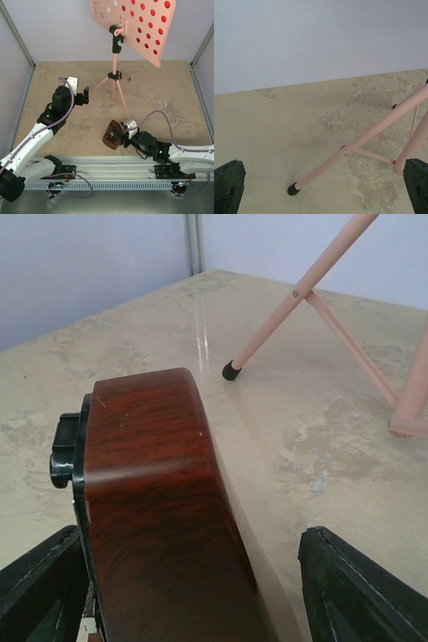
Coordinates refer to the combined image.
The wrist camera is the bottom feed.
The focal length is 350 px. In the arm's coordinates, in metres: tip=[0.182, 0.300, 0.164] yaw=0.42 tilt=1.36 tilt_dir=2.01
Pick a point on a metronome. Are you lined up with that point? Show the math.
Metronome: at (148, 481)
Where the gripper would land if it went straight down: (195, 547)
Error right in the image ≈ -0.006 m
Error up in the image ≈ -0.011 m (as if seen from straight overhead; perspective puts the point's pixel above the landing spot)
Image right, in the arm's axes = (cos(yaw), sin(yaw)) = (cos(0.42), sin(0.42)) = (0.913, 0.408)
Image up, in the arm's axes = (-sin(yaw), cos(yaw)) = (-0.408, 0.913)
Move = error right * image right + error up * image up = -0.006 * (0.913, 0.408) + (-0.011) * (-0.408, 0.913) = (-0.001, -0.012) m
New position = tip + move = (0.182, 0.300) + (-0.001, -0.012) = (0.181, 0.288) m
Distance to move = sqrt((-0.001)^2 + (-0.012)^2) = 0.012 m
Lined up (within 0.02 m)? 0.012 < 0.02, so yes
